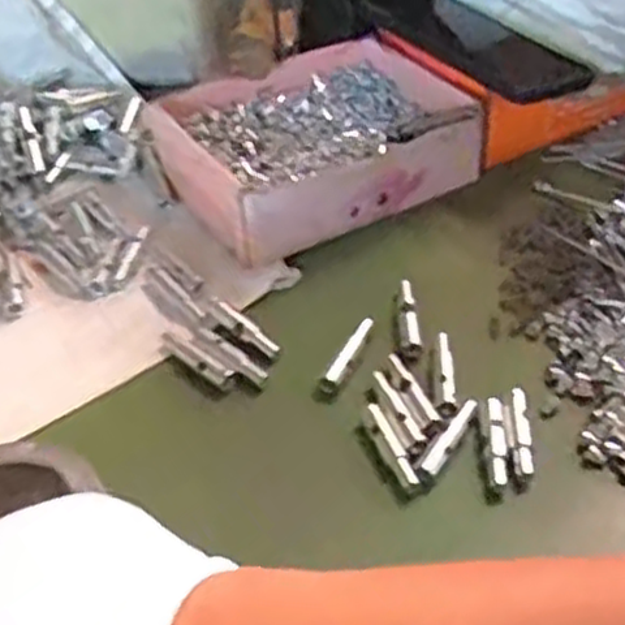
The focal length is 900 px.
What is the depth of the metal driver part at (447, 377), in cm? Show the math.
Opposite edges: (443, 332), (446, 411)
Real span ≈ 4.1 cm
Span in pixels = sqrt((446 - 443)^2 + (411 - 332)^2) = 79 px
Depth = focal length * real span / span in pixels = 900 * 4.1 / 79 = 46.7 cm
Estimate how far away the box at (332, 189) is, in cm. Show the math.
Opposite edges: (180, 200), (466, 93)
Real span ≈ 20.0 cm
Span in pixels = sqrt((466 - 180)^2 + (200 - 93)^2) = 305 px
Depth = focal length * real span / span in pixels = 900 * 20.0 / 305 = 59.0 cm
